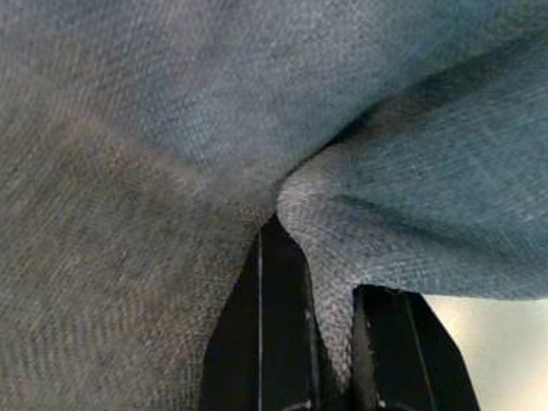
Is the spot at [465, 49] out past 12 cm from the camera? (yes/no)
no
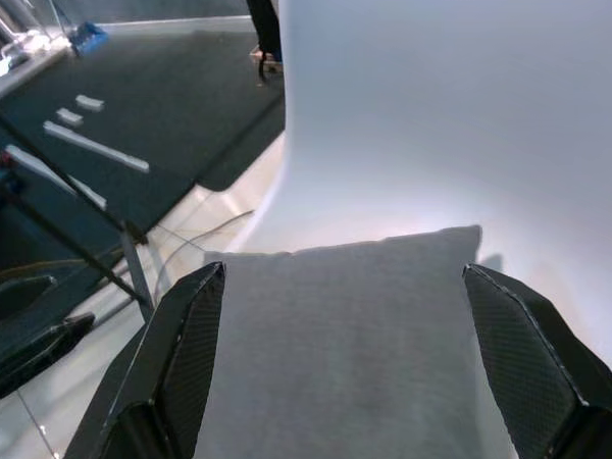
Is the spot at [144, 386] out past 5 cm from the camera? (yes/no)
yes
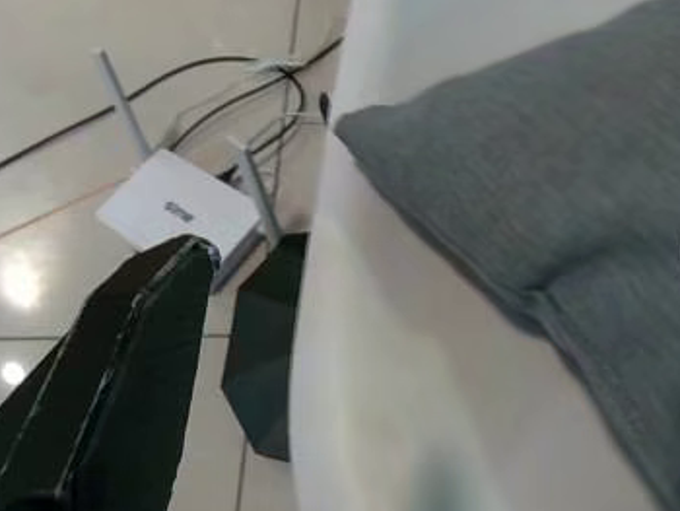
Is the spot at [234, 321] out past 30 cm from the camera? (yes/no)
yes
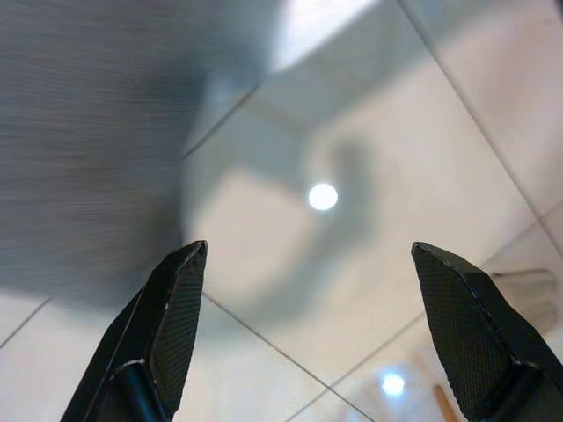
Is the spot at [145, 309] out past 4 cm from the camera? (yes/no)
yes
